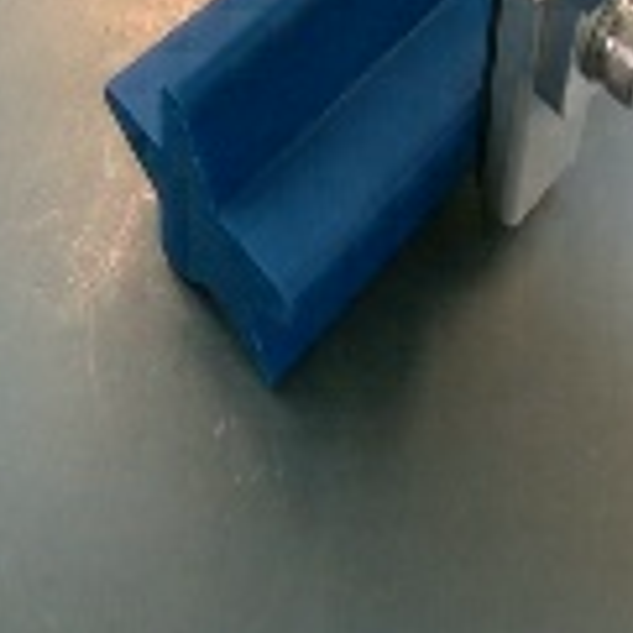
The distance from the surface at [300, 347] to the surface at [489, 374] is 3.1cm.
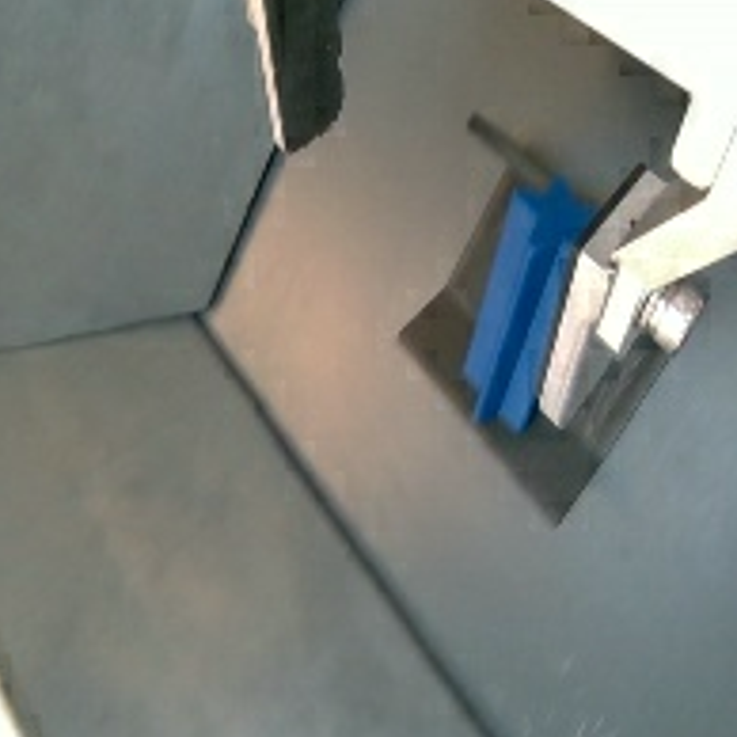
The distance from the surface at [58, 708] to the surface at [377, 552] is 21.0cm.
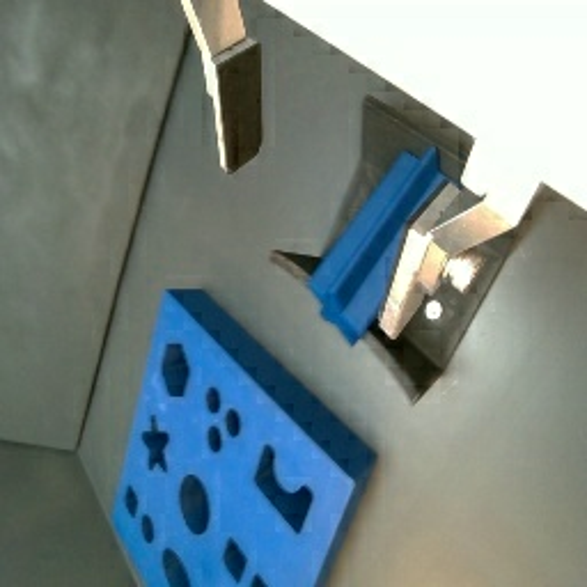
The distance from the surface at [19, 462] to the surface at [237, 40] is 59.4cm.
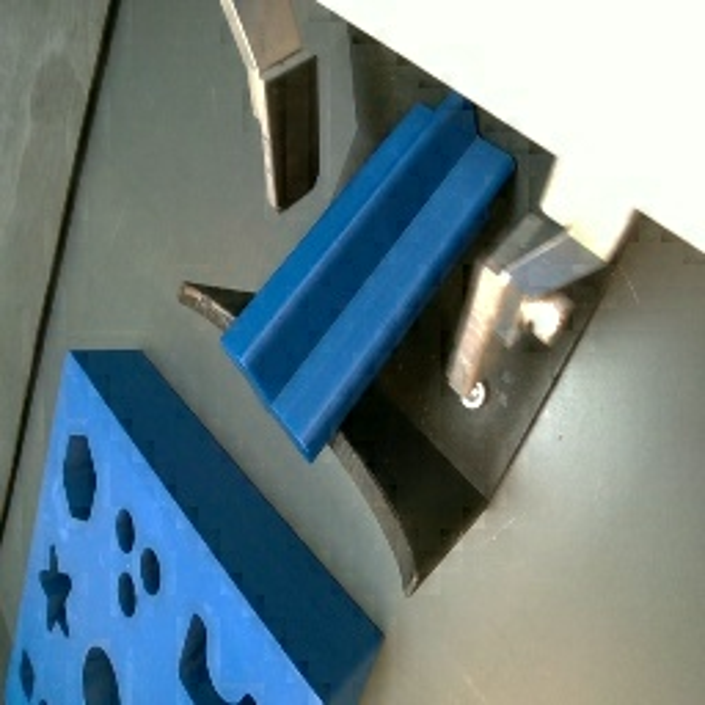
The distance from the surface at [574, 607] to the surface at [172, 262] is 27.1cm.
